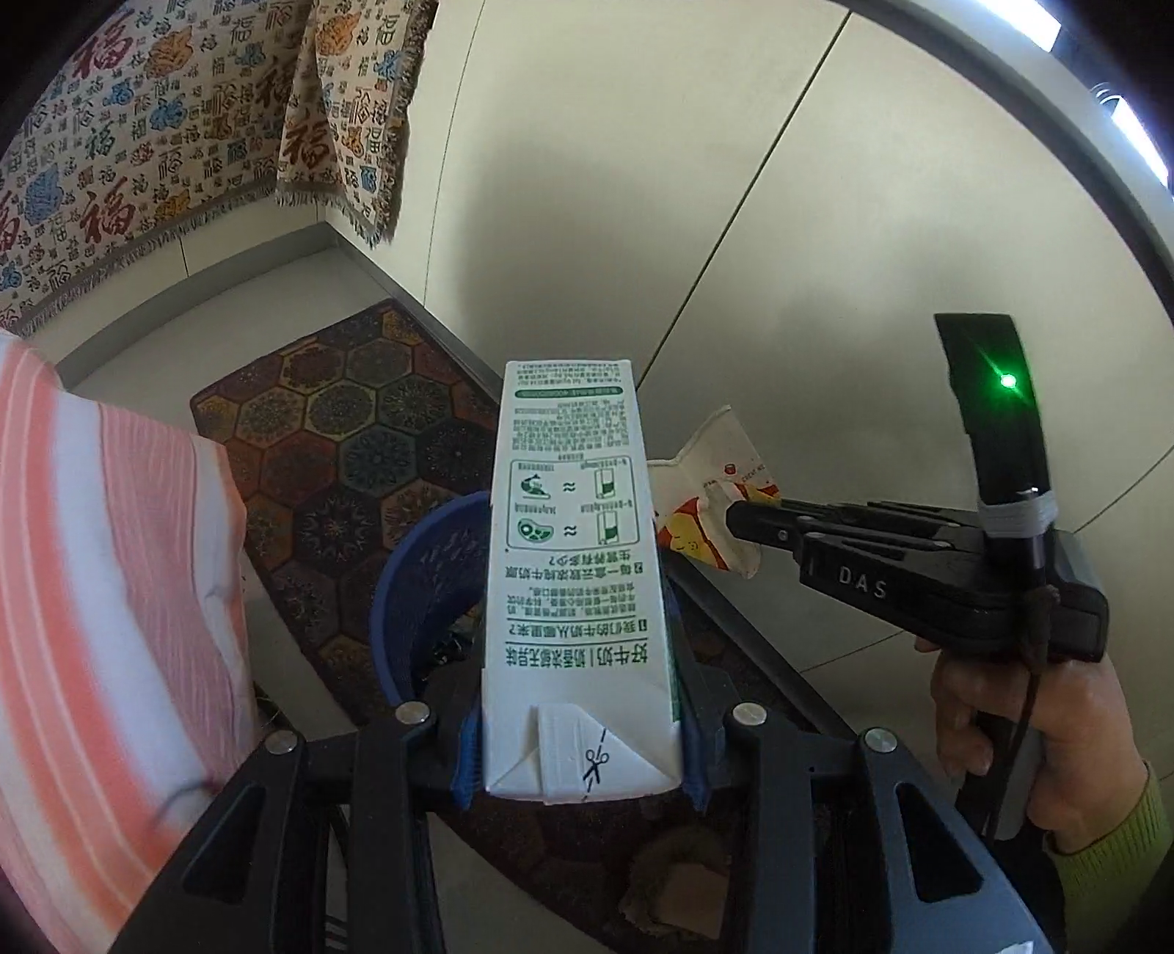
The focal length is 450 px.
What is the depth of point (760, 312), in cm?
33.5
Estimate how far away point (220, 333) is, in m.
0.64
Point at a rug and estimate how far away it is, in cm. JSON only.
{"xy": [348, 432], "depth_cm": 63.0}
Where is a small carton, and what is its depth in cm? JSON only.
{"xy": [577, 687], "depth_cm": 8.1}
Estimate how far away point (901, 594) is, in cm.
9.6
